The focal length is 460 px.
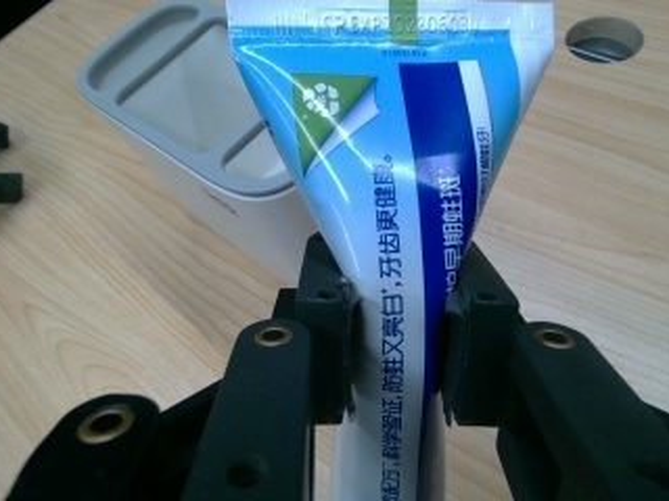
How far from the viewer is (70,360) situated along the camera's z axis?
0.280m

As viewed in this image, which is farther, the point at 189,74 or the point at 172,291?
the point at 172,291

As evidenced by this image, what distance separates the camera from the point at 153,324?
0.914 ft

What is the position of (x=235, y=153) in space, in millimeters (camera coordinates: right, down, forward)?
(-38, -37, 174)

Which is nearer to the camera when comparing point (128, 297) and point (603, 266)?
point (603, 266)

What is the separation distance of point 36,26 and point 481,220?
0.511 metres

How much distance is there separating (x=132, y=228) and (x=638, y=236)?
316 mm

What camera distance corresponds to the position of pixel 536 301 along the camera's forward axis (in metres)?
0.232

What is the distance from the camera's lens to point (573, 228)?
0.809 ft

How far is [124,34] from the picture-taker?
23.2cm

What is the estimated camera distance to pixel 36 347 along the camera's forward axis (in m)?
0.290

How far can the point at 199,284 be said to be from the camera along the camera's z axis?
0.285 meters

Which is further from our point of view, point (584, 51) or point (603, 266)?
point (584, 51)

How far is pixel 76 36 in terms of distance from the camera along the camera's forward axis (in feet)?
1.514

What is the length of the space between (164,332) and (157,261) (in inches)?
2.04

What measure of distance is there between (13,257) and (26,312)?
0.052 meters

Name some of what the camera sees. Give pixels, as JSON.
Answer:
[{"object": "toothpaste tube", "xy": [400, 157]}]

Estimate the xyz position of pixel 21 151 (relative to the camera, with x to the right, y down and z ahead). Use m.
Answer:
(-0.265, -0.084, 0.392)
